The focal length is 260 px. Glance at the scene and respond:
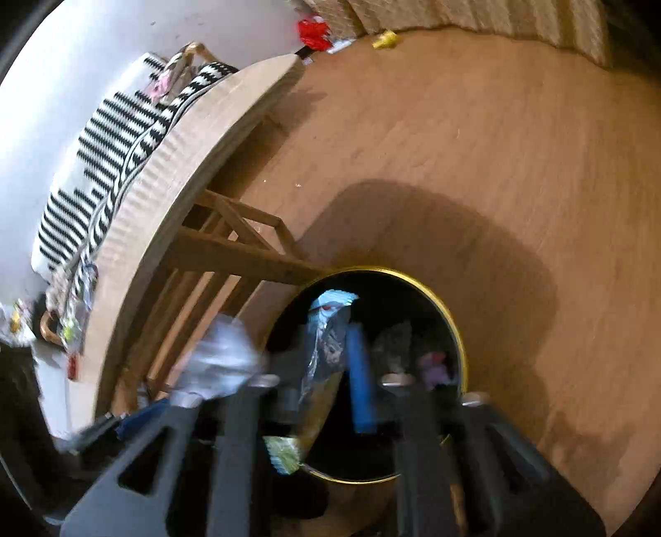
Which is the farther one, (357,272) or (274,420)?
(357,272)

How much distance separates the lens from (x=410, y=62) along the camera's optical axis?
860 millimetres

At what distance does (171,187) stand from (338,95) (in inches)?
42.88

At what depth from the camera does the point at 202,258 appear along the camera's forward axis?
27.9 cm

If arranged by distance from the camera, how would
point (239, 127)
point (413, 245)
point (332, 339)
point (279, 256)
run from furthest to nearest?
point (413, 245) → point (279, 256) → point (239, 127) → point (332, 339)

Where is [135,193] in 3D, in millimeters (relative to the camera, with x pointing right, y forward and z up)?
(-394, 386, 153)

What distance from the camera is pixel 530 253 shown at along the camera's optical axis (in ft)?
1.326

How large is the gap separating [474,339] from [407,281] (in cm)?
27.9

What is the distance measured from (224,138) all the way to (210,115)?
0.463ft

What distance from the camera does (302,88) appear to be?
4.055 ft

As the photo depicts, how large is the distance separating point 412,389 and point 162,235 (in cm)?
21.0

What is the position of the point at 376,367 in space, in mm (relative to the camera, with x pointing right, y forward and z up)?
(18, 91, -38)

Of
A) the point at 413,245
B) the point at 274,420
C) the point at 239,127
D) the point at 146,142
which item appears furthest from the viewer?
the point at 146,142

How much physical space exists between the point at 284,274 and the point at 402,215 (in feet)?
1.118

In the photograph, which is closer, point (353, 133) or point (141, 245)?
point (141, 245)

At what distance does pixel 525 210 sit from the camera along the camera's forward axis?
1.423ft

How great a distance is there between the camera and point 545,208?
0.407m

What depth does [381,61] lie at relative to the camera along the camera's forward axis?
0.977 metres

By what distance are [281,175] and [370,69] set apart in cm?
75.2

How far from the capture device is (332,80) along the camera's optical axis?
1.108 meters

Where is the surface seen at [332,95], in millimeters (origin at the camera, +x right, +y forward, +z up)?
(8, 1011, 823)

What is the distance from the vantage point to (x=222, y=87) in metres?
0.349

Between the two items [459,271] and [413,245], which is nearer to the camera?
[459,271]
